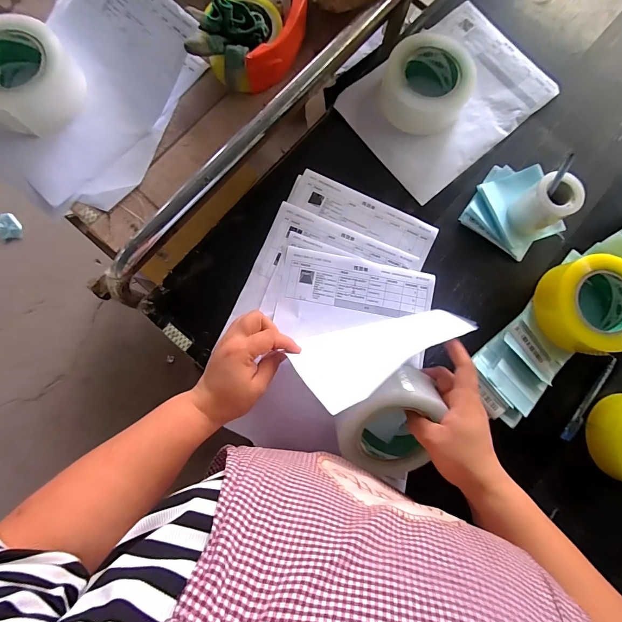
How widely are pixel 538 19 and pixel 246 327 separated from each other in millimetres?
683

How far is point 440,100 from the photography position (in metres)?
0.471

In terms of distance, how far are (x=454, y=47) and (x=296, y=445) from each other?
58.3 cm

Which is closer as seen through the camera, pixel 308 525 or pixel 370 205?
pixel 308 525

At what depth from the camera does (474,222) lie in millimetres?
472

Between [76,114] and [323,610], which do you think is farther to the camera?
[76,114]

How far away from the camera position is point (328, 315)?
0.448m

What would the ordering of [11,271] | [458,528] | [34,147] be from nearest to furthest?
[458,528], [34,147], [11,271]

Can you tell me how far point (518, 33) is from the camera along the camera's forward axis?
53.0cm

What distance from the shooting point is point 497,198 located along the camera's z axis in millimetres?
484

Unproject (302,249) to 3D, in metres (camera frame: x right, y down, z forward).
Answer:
(-0.012, -0.085, 0.456)

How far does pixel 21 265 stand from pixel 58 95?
1.256 metres

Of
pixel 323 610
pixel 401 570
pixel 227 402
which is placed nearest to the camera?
pixel 323 610

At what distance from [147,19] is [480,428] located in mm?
635

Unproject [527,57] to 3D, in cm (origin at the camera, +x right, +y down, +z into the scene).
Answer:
(34.0, -39.6, 51.5)

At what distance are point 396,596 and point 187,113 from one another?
21.65 inches

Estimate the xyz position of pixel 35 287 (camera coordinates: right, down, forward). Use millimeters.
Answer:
(-1142, -100, 1364)

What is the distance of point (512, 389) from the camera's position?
429 mm

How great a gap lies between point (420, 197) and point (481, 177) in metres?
0.098

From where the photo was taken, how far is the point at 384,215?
18.44 inches

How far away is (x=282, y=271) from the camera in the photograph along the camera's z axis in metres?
0.453

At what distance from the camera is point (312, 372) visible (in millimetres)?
354
